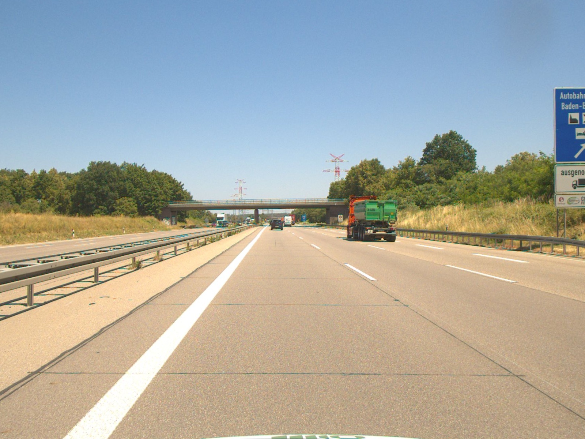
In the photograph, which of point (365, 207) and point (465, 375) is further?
point (365, 207)

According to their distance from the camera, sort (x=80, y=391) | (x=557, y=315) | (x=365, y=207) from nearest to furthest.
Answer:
(x=80, y=391)
(x=557, y=315)
(x=365, y=207)

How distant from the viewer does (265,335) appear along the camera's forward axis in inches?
311

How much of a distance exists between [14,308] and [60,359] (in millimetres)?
4507

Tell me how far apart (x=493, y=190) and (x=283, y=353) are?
67.5 metres

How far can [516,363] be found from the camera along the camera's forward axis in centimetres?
653

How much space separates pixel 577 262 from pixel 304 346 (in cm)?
2005

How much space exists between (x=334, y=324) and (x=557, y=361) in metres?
3.13

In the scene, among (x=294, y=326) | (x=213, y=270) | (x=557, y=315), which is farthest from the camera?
(x=213, y=270)

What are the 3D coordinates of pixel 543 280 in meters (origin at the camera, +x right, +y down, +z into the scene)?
(6.74, 1.56, 15.91)

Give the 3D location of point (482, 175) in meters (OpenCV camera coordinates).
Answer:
(25.33, -5.64, 78.97)

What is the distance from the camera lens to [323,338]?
25.0ft

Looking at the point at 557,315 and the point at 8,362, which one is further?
the point at 557,315

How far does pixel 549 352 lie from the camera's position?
7116 millimetres

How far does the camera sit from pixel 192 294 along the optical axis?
1218 centimetres

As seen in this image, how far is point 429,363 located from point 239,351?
2157 mm

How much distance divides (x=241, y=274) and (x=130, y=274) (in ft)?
10.2

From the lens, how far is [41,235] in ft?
214

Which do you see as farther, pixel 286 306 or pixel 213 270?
pixel 213 270

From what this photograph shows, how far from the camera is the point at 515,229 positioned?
38.7m

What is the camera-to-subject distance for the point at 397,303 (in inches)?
440

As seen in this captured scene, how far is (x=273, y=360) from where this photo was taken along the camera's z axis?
21.2 feet

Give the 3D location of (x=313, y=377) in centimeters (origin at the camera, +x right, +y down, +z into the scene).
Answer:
(21, 148, 583)
